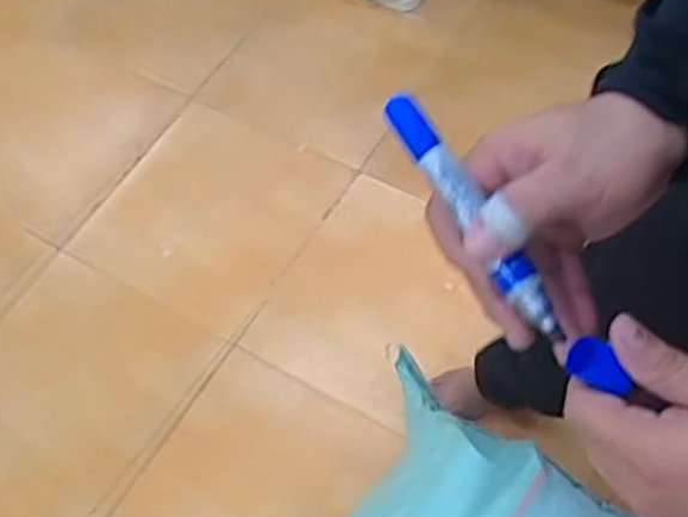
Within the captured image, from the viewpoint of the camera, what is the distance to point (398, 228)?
1.36 meters

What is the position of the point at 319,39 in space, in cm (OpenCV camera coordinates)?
(-4.8, -44.2, 162.1)

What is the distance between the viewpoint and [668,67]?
33.8 centimetres

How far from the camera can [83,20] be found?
1733 millimetres

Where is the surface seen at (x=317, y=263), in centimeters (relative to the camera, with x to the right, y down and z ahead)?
(-4.4, 0.9, 134.9)

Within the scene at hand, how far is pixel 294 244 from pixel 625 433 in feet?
3.50

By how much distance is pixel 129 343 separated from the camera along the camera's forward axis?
1283 mm

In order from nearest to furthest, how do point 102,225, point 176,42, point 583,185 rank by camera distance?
point 583,185, point 102,225, point 176,42

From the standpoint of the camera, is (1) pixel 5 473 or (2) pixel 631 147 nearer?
(2) pixel 631 147

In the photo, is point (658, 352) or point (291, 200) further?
point (291, 200)

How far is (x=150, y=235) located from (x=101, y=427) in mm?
336

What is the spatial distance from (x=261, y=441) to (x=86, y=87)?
79.8cm

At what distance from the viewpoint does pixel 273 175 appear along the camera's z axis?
4.731 ft

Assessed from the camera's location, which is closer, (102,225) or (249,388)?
(249,388)

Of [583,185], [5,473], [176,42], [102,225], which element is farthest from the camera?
[176,42]

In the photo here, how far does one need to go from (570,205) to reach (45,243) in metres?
1.32

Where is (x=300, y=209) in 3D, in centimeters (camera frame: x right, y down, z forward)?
(-7.5, -8.7, 140.3)

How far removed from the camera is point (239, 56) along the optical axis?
1.64 metres

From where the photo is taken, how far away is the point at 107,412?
1.23 metres

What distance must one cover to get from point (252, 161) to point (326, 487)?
599 mm

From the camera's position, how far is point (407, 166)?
1408 millimetres

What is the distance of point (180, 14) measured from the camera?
169.9 cm

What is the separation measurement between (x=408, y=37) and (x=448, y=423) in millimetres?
900
